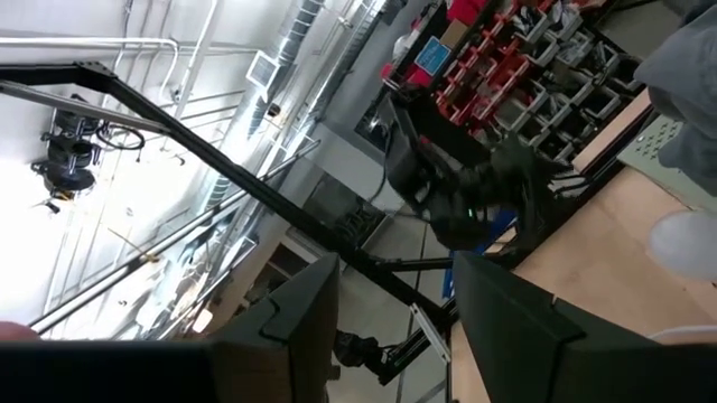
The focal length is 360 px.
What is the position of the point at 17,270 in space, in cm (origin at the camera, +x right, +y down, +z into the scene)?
(-284.4, 54.9, 295.8)

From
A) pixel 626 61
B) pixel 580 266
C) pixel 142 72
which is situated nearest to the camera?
pixel 580 266

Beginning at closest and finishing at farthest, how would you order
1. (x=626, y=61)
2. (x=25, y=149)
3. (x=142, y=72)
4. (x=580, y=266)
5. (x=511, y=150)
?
(x=511, y=150), (x=580, y=266), (x=626, y=61), (x=25, y=149), (x=142, y=72)

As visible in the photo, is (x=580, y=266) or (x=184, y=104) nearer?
(x=580, y=266)

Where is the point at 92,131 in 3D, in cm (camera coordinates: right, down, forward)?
(-186.1, -50.5, 247.9)

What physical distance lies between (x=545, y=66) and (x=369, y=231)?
403.7 centimetres

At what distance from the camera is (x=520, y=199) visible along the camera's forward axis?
500 mm

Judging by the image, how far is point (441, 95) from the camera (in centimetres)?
227.6

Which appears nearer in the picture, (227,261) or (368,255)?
(368,255)

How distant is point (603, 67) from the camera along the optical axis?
1.980 m

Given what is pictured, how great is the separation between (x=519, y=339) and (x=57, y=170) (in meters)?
3.333

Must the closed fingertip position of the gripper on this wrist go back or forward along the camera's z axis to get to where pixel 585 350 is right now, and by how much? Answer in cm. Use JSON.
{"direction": "back", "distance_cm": 5.6}

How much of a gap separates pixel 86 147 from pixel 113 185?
90.5 cm

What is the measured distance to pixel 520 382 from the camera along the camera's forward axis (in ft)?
0.228

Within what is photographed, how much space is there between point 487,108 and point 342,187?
12.315ft

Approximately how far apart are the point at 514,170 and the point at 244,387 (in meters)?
0.500

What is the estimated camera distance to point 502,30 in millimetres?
2079

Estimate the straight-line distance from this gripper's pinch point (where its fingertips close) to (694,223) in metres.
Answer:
0.313

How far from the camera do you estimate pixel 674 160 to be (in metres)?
0.274

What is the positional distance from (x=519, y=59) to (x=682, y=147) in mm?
2134

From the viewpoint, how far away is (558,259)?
0.672 meters

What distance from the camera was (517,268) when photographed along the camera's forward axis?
783mm

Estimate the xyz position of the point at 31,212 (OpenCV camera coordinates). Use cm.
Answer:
(-252.4, 6.1, 274.0)

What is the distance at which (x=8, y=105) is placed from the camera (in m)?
2.125

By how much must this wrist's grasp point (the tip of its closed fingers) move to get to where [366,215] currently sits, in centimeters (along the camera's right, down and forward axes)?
(9.8, 16.4, 569.4)

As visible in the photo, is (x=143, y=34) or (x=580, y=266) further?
(x=143, y=34)

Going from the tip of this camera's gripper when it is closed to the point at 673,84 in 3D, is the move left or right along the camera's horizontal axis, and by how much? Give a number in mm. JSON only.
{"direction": "right", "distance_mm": 186}
